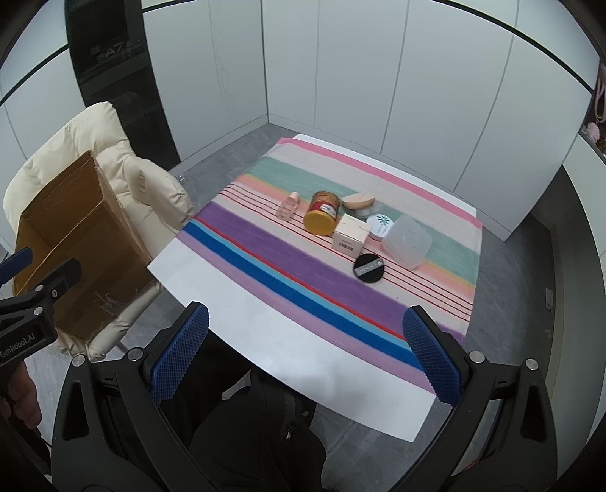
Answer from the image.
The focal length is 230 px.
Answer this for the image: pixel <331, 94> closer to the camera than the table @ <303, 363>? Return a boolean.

false

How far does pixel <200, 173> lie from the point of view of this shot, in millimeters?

approx. 1260 mm

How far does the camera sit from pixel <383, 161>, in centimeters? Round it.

approx. 125 cm

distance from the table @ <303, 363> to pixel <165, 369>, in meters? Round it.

approx. 0.27 m

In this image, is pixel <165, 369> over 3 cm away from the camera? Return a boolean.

true

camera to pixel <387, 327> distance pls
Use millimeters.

approx. 324 mm

